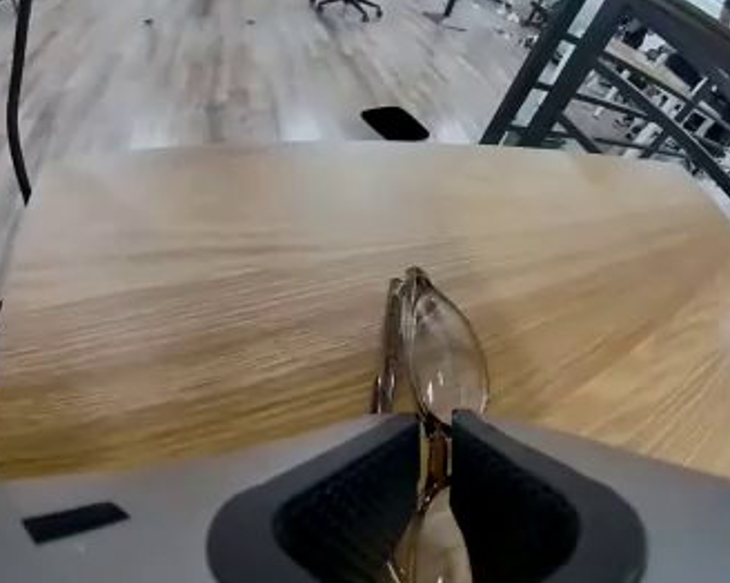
**Question:** Relative to the camera, is the wooden table seen at x=190, y=312 farther off than the surface at x=368, y=81? Answer in JSON.
**Answer:** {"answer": false}

**Question:** From where this photo was taken, how far away is the surface at x=430, y=528 (cm)? Answer in JSON.
**Answer:** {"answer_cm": 11}

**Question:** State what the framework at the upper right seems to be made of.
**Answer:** It seems to be made of dark painted metal.

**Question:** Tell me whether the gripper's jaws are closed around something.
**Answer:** Yes, they are.

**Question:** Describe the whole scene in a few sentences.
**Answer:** A dark gripper holds a pair of clear-lensed glasses with translucent brownish frames above a light wood-grain tabletop. Beyond the table is a floor with a wood-plank look, with the wheeled base of a chair near the top. Dark metal framework stands at the upper right, with more cluttered furniture behind it.

